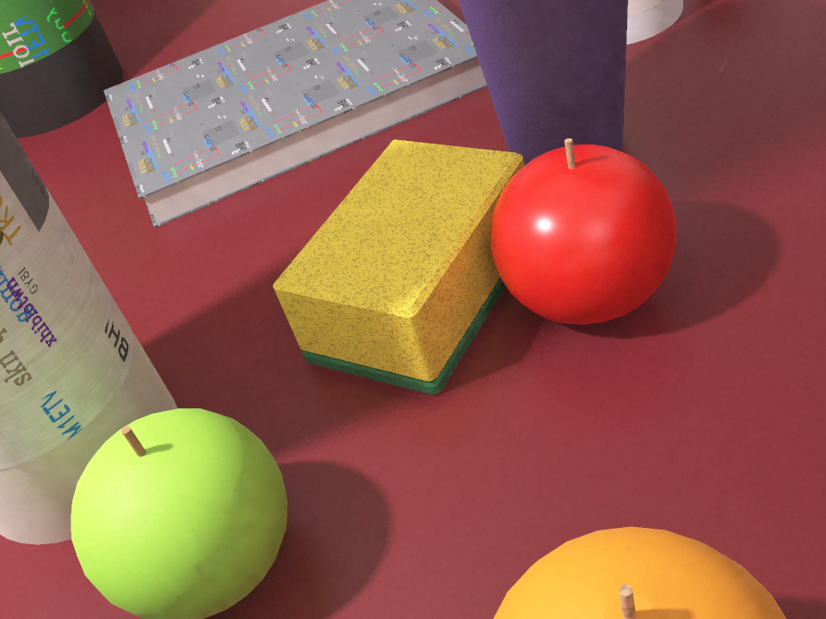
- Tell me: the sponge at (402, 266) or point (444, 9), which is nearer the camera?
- the sponge at (402, 266)
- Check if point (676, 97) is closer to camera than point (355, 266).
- no
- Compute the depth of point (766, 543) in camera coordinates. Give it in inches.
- 10.2 inches
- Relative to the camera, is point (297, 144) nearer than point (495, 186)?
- no
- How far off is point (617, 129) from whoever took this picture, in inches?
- 15.5 inches
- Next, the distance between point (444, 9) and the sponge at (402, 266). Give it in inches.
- 9.2 inches
